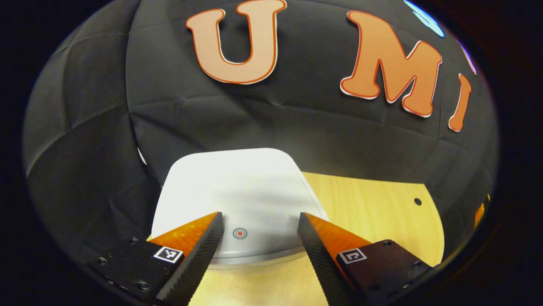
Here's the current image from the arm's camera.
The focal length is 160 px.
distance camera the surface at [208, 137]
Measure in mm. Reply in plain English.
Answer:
Seen from the camera, the surface at [208, 137] lies at a depth of 588 millimeters.
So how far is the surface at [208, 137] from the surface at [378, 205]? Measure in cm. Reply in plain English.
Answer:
The direct distance between the surface at [208, 137] and the surface at [378, 205] works out to 73.2 centimeters.
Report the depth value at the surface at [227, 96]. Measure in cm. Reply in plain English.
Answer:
The surface at [227, 96] appears at a camera distance of 46.4 centimeters.
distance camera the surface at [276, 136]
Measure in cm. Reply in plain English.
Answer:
The surface at [276, 136] is at a depth of 53.4 centimeters.
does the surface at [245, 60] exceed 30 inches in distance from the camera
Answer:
nope
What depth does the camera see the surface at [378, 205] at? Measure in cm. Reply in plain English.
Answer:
Seen from the camera, the surface at [378, 205] lies at a depth of 48.6 centimeters.
